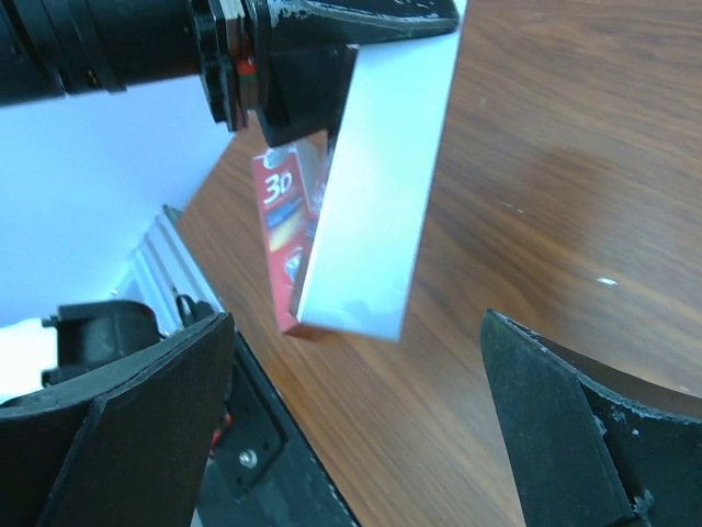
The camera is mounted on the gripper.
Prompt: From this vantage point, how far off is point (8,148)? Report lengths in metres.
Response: ~0.456 metres.

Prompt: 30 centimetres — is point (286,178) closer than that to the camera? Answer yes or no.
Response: No.

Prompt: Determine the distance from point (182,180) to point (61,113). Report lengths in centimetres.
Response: ~15.4 centimetres.

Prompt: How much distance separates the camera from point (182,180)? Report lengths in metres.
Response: ~0.583 metres.

